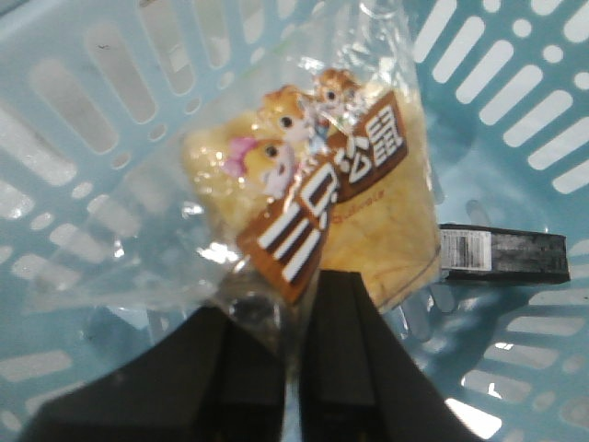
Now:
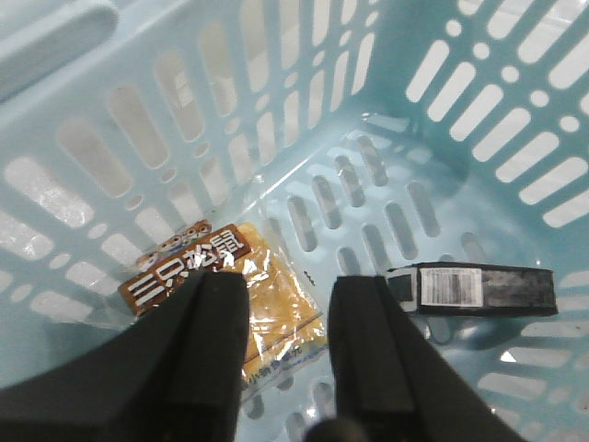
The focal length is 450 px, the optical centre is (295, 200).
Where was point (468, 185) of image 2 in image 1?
[474, 150]
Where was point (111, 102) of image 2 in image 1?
[90, 42]
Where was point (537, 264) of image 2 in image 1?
[546, 231]
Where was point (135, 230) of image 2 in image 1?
[124, 193]
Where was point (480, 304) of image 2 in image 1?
[489, 268]
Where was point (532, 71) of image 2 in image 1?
[546, 24]
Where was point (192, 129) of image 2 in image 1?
[182, 81]
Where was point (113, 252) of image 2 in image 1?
[100, 216]
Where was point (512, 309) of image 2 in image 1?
[520, 276]
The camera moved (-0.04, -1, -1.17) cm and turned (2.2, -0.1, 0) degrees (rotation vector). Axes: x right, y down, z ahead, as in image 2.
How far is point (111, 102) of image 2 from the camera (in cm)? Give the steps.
Match in image 1: (90, 42)
Lens distortion: small
Without the rotation = (90, 42) rotated by (-2.2, 0.1, 0) degrees = (94, 61)
Disparity in y = 61 - 102 = -41 px
Pixels from centre = 61 - 200 = -139 px
Depth = (focal length * move down - pixels from centre * move ahead) / disparity = (450 * (-1) - (-139) * (-1.17)) / (-41) = (-450 - 162.63) / (-41) = -612.63 / (-41) = 14.9 cm
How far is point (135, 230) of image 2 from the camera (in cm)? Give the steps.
Match in image 1: (124, 193)
Lens distortion: small
Without the rotation = (124, 193) rotated by (-2.2, 0.1, 0) degrees = (125, 210)
Disparity in y = 210 - 230 = -20 px
Pixels from centre = 210 - 200 = 10 px
Depth = (focal length * move down - pixels from centre * move ahead) / disparity = (450 * (-1) - 10 * (-1.17)) / (-20) = (-450 - (-11.7)) / (-20) = -438.3 / (-20) = 21.9 cm
